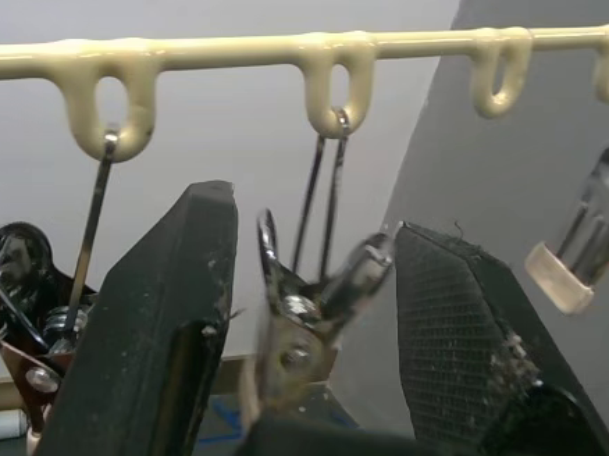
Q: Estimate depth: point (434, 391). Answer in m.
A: Approximately 0.082 m
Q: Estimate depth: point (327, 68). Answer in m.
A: Approximately 0.099 m
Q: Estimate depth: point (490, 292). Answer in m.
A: Approximately 0.078 m
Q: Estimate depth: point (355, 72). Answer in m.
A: Approximately 0.103 m
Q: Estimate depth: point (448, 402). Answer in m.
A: Approximately 0.078 m
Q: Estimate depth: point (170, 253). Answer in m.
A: Approximately 0.077 m
